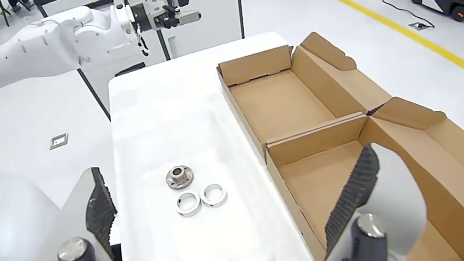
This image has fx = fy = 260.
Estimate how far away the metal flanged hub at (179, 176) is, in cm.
52.0
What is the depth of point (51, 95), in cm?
206.8
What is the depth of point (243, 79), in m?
0.713
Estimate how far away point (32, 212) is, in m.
0.419
